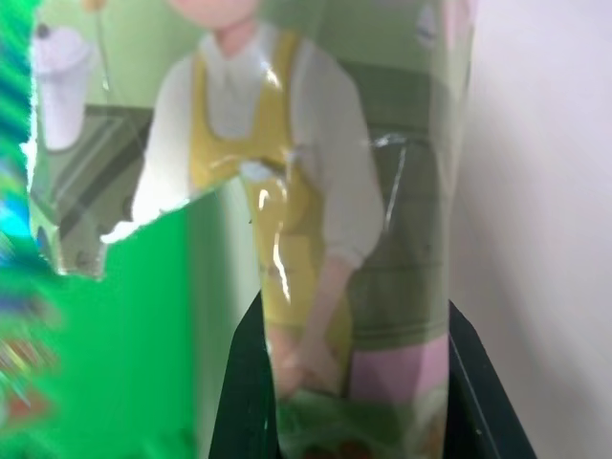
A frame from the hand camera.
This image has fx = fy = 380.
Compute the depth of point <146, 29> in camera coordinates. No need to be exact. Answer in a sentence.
Measured from the camera, point <146, 29> is 6cm away.
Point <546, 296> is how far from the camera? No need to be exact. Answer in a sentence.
Looking through the camera, point <546, 296> is about 13cm away.
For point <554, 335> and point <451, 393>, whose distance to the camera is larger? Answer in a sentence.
Of the pair point <554, 335> and point <451, 393>, the one farther out is point <554, 335>.
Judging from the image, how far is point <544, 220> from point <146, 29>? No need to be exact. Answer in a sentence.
In the real scene, point <544, 220> and point <146, 29> are separated by 14cm, point to point.
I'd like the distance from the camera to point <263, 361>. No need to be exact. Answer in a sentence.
The range from the camera to point <263, 361> is 7cm.
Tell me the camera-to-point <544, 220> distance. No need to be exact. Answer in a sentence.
Along the camera's viewing axis, point <544, 220> is 14cm out.
